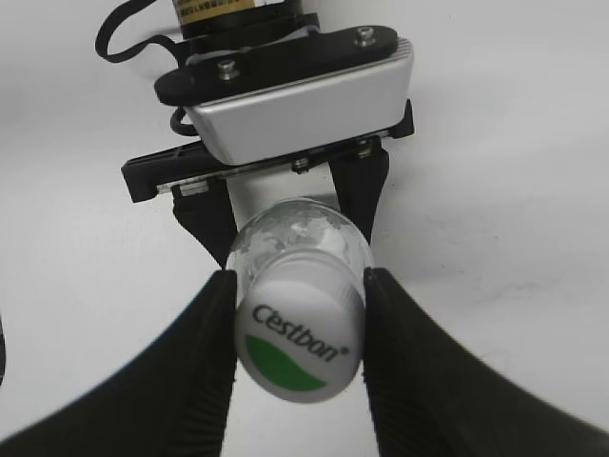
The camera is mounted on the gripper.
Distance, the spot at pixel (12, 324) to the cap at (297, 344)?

26.5 cm.

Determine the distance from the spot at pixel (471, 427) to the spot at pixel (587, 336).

27.1 cm.

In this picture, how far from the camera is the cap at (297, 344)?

10.0 cm.

